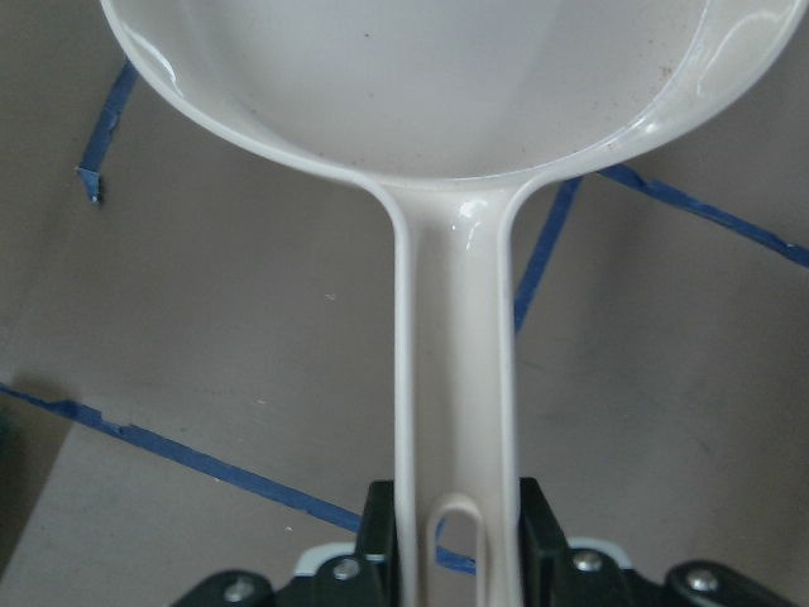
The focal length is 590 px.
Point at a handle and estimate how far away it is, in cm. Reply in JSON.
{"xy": [456, 454], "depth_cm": 14.3}
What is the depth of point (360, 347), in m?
0.305
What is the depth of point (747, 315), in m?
0.313
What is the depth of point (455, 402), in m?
0.145
